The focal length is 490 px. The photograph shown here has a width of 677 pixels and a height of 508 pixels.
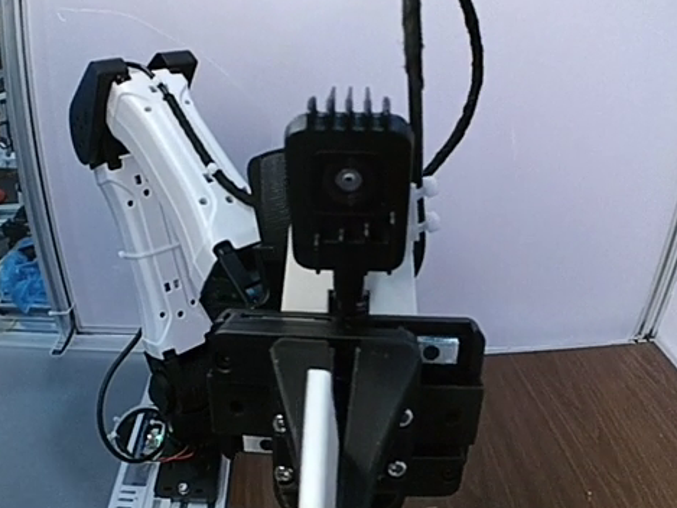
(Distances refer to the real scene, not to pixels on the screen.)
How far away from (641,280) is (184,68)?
2.533ft

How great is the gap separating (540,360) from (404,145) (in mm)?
671

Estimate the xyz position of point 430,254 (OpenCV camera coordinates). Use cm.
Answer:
(13.1, 0.1, 68.9)

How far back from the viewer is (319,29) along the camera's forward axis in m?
0.549

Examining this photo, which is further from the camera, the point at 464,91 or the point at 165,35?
the point at 464,91

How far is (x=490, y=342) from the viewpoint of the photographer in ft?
2.515

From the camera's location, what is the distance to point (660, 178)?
671 mm

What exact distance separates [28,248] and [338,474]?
0.969 m

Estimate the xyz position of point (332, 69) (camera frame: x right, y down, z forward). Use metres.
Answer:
(-0.006, -0.226, 0.574)

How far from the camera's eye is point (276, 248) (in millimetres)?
264

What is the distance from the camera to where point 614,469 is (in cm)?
50.2

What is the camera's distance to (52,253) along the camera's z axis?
638mm

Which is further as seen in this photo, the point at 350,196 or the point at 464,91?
the point at 464,91

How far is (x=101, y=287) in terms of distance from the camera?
68.4cm

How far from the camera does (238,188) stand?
0.331 m

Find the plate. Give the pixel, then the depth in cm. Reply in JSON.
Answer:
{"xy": [321, 440], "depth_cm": 11.1}

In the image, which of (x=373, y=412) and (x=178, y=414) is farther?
(x=178, y=414)

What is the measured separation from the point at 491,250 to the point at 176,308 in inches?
17.97
